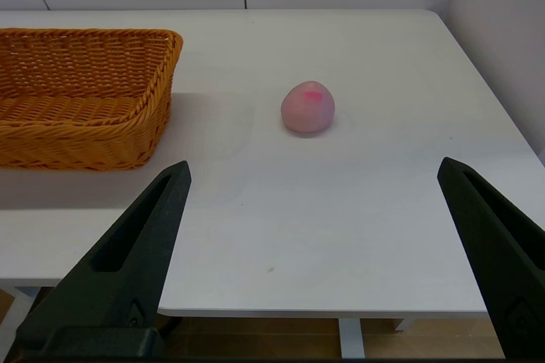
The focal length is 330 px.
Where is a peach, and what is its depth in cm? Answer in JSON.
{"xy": [308, 107], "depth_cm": 35.9}
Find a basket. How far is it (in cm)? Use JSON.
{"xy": [61, 95], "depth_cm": 43.1}
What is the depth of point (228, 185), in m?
0.333
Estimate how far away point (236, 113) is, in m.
0.414
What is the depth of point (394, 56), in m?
0.512
